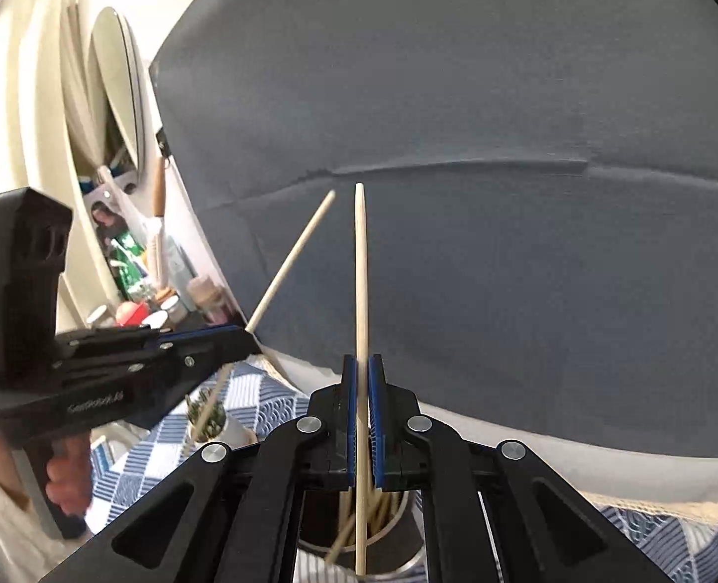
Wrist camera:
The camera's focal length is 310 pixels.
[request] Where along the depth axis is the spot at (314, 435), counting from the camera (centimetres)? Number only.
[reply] 7.4
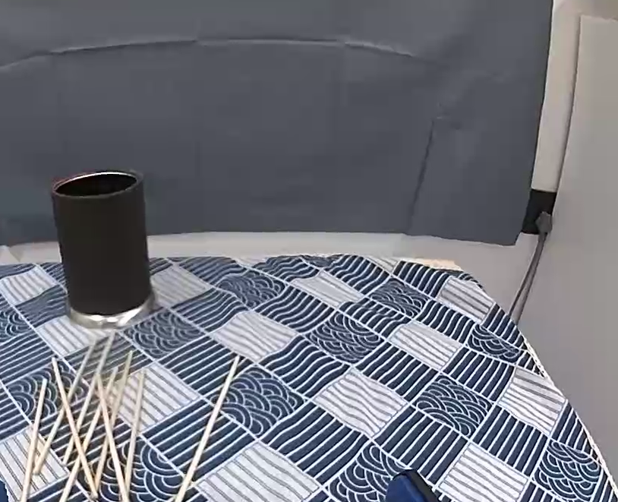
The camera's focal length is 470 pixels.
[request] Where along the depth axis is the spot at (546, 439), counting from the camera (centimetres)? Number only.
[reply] 42.4
